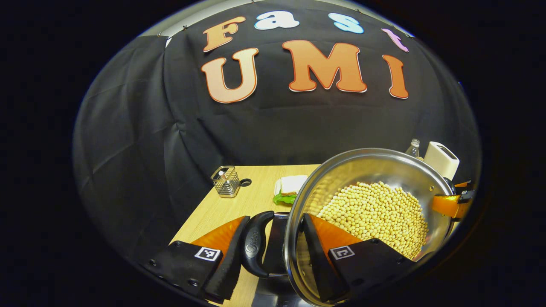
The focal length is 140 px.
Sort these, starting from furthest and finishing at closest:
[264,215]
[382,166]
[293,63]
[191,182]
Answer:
1. [191,182]
2. [293,63]
3. [382,166]
4. [264,215]

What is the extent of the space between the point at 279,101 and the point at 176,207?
2.500ft

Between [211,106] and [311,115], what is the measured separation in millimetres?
474

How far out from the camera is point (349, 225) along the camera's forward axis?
136 millimetres

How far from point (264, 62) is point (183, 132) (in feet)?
1.82

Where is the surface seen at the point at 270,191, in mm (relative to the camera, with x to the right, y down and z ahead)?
(-10, 149, 465)

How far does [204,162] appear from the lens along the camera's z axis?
701mm

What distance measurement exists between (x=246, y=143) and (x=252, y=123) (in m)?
0.13

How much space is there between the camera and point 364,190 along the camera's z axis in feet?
0.59

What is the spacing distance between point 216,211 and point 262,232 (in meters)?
0.36

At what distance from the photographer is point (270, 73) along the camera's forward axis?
46.2cm

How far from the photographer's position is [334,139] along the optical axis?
579mm

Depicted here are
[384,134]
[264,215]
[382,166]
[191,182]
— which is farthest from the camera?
[191,182]

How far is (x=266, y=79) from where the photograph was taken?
1.570 ft

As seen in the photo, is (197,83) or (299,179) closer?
(299,179)

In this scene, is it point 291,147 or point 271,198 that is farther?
point 291,147

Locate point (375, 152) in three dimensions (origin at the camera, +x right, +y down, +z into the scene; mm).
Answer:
(167, -4, 175)

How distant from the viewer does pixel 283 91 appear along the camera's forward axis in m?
0.50

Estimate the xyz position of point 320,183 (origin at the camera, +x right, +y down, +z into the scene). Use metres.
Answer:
(0.061, 0.041, 0.161)

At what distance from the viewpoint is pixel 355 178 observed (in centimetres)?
19.3

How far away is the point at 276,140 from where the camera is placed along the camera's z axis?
2.102 feet

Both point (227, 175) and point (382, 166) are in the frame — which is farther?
point (227, 175)

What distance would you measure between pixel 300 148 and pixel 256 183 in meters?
0.28
